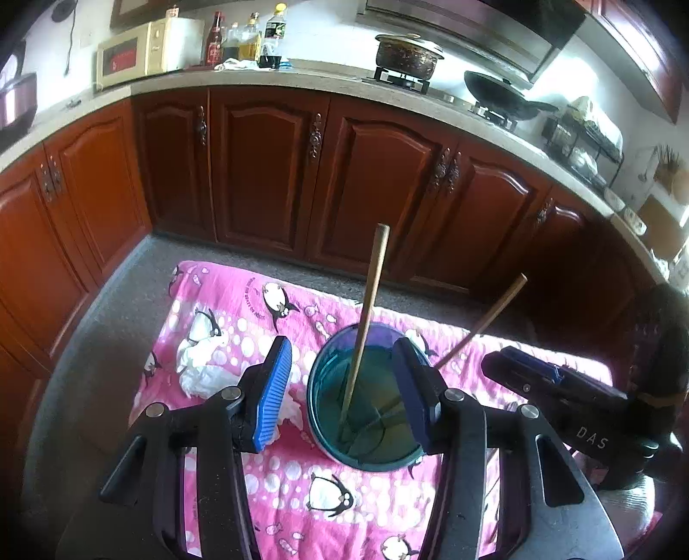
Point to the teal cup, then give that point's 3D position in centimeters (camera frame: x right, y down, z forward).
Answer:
[332,414], at (-0.8, 12.4, 22.8)

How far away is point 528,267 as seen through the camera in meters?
0.932

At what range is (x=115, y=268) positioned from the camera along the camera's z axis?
0.847 m

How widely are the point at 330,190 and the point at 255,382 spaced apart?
836 millimetres

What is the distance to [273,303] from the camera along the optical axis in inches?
13.01

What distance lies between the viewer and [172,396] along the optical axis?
0.817 feet

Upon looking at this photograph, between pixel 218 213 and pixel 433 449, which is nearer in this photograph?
pixel 433 449

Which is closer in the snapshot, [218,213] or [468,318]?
[218,213]

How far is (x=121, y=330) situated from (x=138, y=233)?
46.7cm

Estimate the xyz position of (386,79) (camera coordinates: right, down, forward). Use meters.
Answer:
(0.171, -0.754, 0.771)

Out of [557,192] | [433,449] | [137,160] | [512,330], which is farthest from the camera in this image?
[512,330]

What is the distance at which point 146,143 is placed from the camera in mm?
731

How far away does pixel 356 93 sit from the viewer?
59.5 cm

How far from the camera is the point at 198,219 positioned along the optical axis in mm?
993

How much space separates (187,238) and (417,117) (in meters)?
1.062

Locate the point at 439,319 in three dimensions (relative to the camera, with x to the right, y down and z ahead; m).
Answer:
(0.440, 0.169, 1.120)

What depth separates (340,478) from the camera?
0.785 ft

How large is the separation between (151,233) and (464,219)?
1.392 meters
